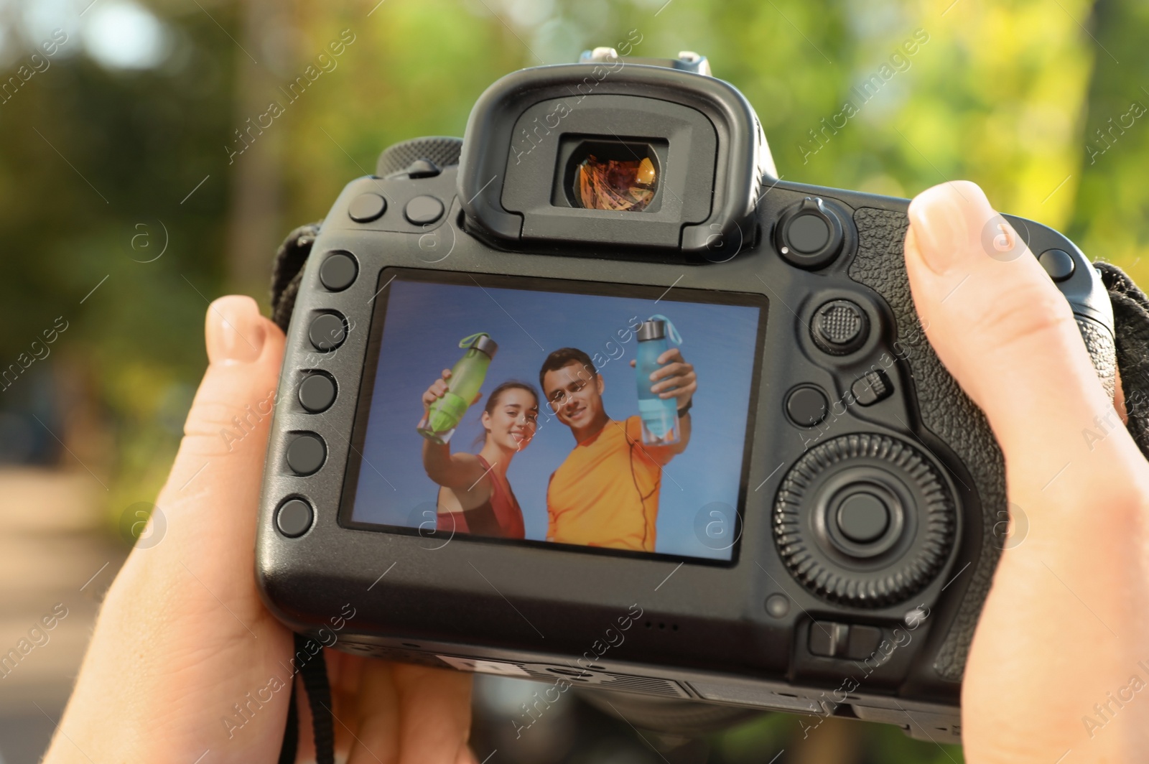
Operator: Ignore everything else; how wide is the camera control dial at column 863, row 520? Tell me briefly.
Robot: Somewhere near 3.1cm.
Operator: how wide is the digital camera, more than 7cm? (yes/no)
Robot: Yes
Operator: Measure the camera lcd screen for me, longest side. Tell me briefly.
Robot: I'd put the camera lcd screen at 7.0cm.
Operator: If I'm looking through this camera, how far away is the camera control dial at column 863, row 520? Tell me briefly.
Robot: Roughly 25.7cm from the viewpoint.
